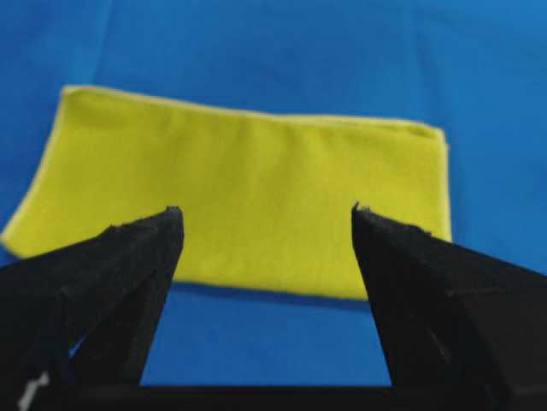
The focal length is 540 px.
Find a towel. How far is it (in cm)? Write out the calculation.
Position in the image: (249, 197)
Opposite edges: (36, 173), (450, 218)
Apparent size = √((450 − 36)² + (218 − 173)²) = 416 px
Actual size ≈ 28.3 cm
Distance from the camera = focal length × actual size / apparent size = 540 × 28.3 / 416 = 36.7 cm
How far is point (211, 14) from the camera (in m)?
0.44
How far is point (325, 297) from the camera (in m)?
0.34
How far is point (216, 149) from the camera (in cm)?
38.4
